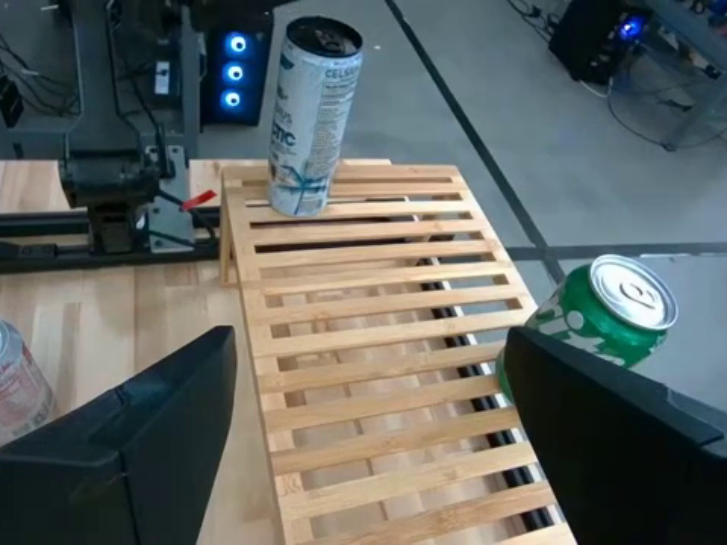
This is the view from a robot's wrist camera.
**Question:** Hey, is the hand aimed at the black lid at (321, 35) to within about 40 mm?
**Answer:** No.

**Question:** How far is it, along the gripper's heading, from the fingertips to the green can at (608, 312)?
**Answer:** 157 mm.

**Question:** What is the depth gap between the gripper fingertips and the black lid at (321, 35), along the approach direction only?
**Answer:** 284 mm.

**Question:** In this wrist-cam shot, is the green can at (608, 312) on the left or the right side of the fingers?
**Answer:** Right.

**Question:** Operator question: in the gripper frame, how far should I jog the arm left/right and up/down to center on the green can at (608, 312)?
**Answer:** Right: 143 mm / down: 66 mm.

